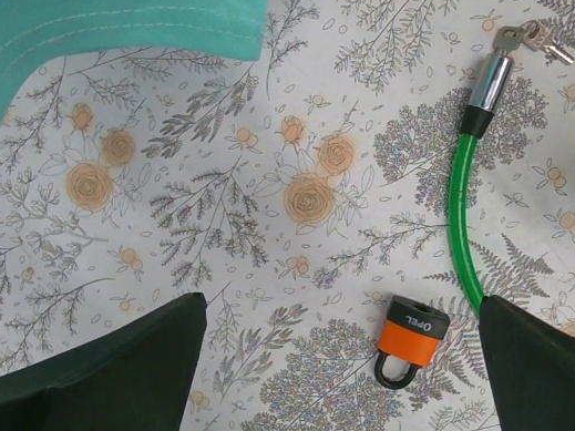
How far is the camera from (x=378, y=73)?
359mm

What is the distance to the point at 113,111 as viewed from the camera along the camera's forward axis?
1.332 ft

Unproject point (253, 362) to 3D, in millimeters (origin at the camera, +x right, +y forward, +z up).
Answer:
(-27, 394, -122)

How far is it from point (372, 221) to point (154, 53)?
0.216 metres

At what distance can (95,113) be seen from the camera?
0.409 metres

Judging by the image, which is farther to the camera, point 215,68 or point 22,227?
point 22,227

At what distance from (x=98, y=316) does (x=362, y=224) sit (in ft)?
0.779

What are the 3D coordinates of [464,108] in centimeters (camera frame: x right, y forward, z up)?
(13.3, 34.7, 8.1)

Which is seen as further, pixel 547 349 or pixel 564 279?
pixel 564 279

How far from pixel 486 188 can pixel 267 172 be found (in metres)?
0.170

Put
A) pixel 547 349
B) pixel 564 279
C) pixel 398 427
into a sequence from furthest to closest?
pixel 398 427 > pixel 564 279 > pixel 547 349

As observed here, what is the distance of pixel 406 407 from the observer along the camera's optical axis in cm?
36.9

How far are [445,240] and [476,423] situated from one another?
15.1 cm

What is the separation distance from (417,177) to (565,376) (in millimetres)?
285

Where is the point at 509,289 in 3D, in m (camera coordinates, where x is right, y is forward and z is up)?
(0.171, 0.347, -0.057)

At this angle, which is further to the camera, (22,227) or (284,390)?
(22,227)

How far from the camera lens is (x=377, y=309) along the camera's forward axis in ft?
1.213

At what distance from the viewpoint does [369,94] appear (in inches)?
14.25

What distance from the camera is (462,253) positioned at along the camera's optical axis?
34.5 centimetres

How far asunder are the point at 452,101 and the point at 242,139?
16.4 centimetres

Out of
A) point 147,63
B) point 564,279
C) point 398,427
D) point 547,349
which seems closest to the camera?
point 547,349

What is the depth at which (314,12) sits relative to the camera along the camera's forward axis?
1.205 feet

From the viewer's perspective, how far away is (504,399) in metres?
0.117
